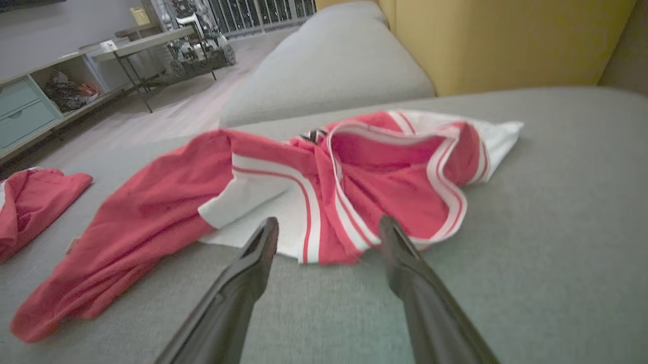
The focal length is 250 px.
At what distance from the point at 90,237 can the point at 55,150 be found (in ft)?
7.732

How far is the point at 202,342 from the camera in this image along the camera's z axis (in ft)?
0.190

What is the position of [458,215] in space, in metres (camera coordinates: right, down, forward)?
(0.095, 0.024, 0.178)

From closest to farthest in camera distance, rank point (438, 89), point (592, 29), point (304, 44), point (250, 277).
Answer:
1. point (250, 277)
2. point (592, 29)
3. point (438, 89)
4. point (304, 44)

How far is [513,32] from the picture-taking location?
0.443 metres

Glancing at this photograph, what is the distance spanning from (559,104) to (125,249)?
527 mm

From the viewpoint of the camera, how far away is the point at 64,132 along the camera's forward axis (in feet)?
6.775

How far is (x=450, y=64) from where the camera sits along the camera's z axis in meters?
0.532

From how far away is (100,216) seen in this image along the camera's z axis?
21.5 centimetres

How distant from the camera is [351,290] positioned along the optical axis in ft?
0.591

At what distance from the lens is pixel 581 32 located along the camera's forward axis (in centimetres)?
42.5

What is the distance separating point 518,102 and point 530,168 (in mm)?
165

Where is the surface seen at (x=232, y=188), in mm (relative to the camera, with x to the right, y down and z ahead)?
(-77, 6, 212)

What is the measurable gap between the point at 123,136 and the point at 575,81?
219.6 centimetres

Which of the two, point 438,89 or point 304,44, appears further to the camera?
point 304,44

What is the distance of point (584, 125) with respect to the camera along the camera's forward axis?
28.4 centimetres

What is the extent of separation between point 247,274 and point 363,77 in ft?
2.019

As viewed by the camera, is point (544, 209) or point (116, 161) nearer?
point (544, 209)

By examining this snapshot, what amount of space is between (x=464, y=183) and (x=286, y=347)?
20.2 cm

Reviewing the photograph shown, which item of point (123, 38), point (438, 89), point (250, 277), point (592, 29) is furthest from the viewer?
point (123, 38)

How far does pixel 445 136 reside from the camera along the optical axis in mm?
197

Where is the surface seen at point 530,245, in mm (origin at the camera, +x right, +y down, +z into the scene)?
(152, 47, 182)

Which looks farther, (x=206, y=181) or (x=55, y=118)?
(x=55, y=118)
